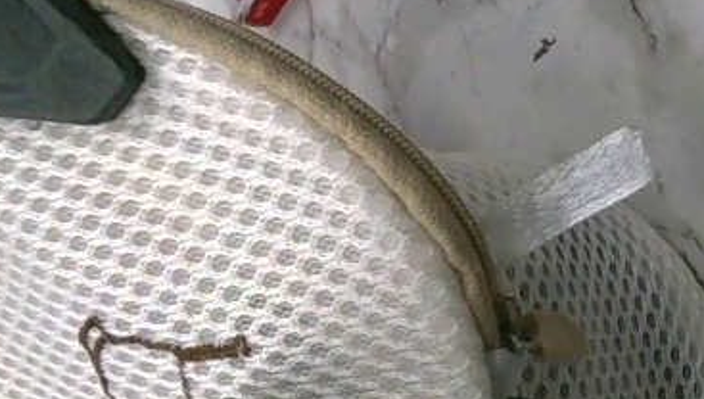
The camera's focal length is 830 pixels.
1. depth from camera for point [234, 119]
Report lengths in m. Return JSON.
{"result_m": 0.134}
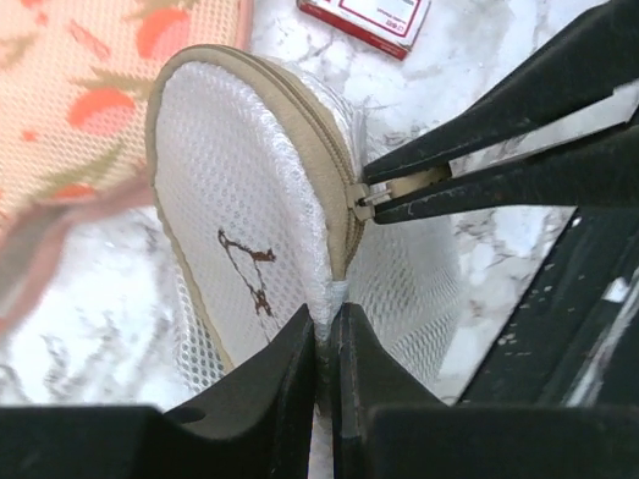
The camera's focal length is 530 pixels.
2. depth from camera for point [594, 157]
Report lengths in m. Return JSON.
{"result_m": 0.094}
